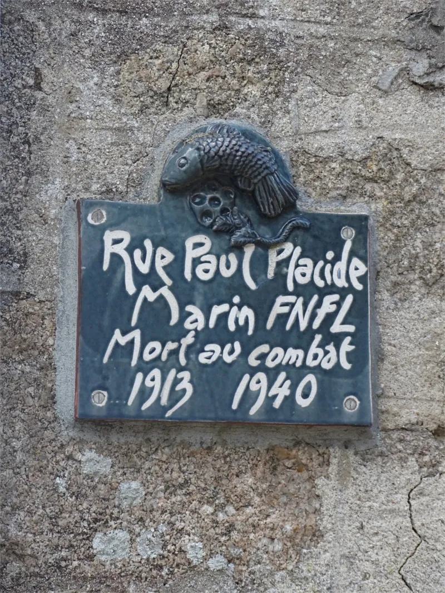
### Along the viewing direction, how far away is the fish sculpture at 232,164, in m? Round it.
0.89

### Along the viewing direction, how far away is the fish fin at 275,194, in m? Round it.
0.89

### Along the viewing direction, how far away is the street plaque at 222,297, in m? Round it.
0.88

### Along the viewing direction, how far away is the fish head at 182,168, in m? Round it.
0.88

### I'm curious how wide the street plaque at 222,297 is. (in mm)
260

